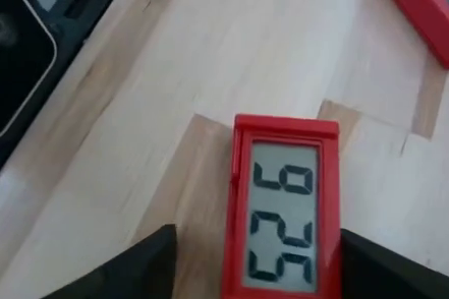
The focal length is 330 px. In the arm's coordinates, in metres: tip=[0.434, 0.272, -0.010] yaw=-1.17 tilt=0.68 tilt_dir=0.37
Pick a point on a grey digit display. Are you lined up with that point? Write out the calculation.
Grey digit display: pixel (281, 204)
Spot straight below the gripper: (256, 240)
Gap right in the picture: about 0.007 m
Gap up in the picture: about 0.009 m
Picture right, in the arm's axes = (cos(yaw), sin(yaw)) = (cos(-1.17), sin(-1.17)) = (0.390, -0.921)
Picture up, in the arm's axes = (-sin(yaw), cos(yaw)) = (0.921, 0.390)
Move = gap right * picture right + gap up * picture up = 0.007 * (0.390, -0.921) + 0.009 * (0.921, 0.390) = (0.011, -0.003) m
Goal = tip + move = (0.434, 0.272) + (0.011, -0.003) = (0.445, 0.269) m
Length of the move = sqrt(0.011^2 + (-0.003)^2) = 0.011 m
Lined up (within 0.02 m)? 0.011 < 0.02, so yes
